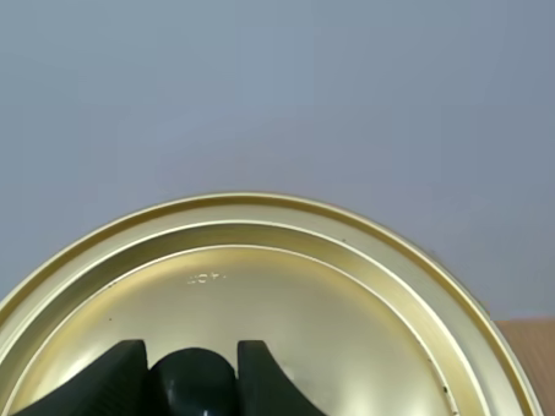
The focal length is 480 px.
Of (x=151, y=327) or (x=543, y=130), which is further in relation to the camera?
(x=543, y=130)

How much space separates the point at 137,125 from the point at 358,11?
127 mm

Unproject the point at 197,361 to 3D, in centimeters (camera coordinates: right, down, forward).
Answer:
(-1.9, 3.7, 11.1)

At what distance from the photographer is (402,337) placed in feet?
0.481

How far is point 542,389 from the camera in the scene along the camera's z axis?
0.287 metres

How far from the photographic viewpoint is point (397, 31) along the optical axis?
0.228 meters

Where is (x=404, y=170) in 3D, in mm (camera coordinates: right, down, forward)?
(70, -20, 271)

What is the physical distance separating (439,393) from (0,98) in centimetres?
25.9

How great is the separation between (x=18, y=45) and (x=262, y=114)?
0.424ft

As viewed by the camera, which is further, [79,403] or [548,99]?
[548,99]

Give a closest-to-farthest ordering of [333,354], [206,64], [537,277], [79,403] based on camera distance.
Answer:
1. [79,403]
2. [333,354]
3. [206,64]
4. [537,277]

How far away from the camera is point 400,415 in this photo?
136 mm

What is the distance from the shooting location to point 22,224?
1.016ft

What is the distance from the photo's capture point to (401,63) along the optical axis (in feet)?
0.776

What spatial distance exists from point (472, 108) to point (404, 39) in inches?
2.00

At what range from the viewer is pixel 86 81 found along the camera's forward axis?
0.248 m

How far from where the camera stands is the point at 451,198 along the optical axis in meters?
0.280

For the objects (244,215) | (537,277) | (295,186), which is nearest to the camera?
(244,215)

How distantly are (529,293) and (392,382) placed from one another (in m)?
0.221

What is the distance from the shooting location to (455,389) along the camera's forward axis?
0.432 feet

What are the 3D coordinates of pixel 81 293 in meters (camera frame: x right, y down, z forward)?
(-0.070, 0.031, 0.165)

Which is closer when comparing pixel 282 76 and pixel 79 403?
pixel 79 403

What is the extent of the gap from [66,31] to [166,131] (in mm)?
69
